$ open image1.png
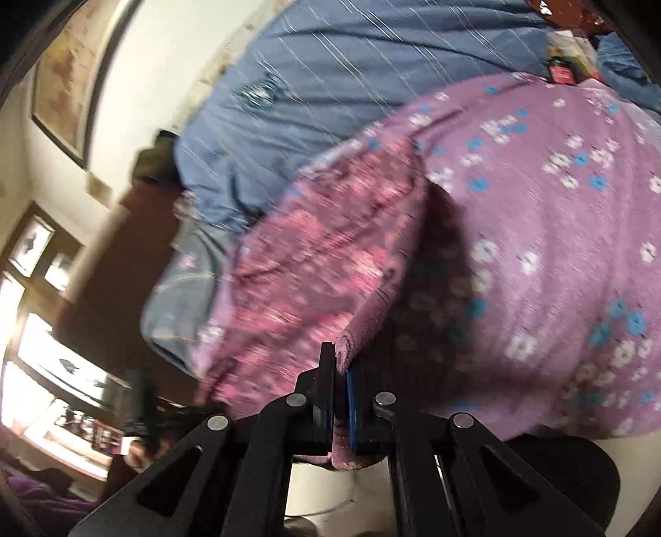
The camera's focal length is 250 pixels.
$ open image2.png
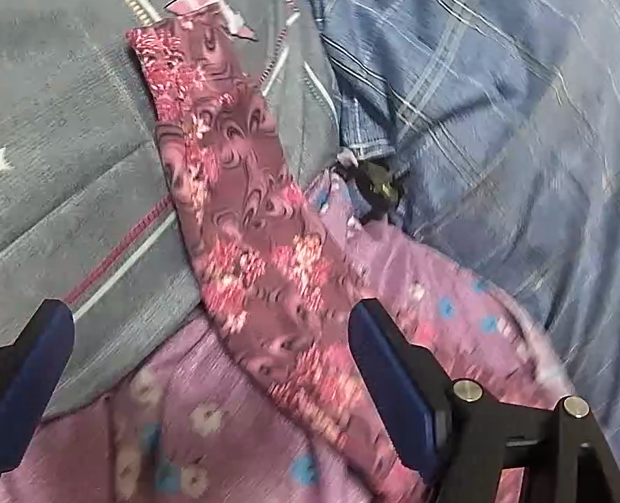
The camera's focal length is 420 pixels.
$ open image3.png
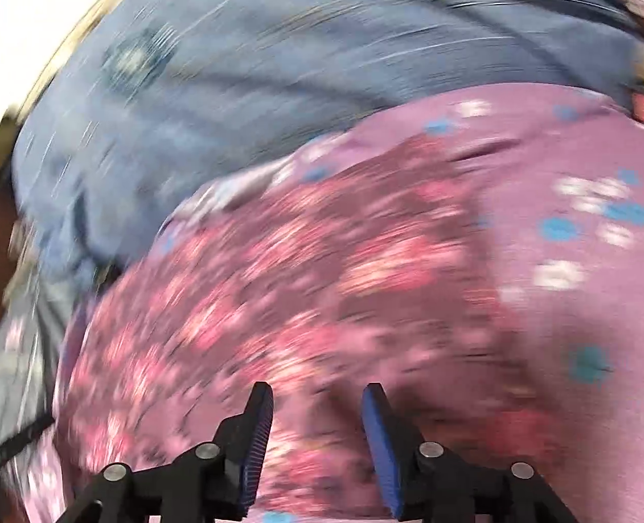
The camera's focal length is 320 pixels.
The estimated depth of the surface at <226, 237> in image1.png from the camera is 0.767 metres.
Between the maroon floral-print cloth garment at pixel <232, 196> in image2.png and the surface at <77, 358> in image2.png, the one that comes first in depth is the surface at <77, 358> in image2.png.
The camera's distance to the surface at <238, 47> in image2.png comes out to 0.282 metres.
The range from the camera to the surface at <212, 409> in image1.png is 0.313 metres.
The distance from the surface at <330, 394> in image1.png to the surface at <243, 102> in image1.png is 0.736 metres.
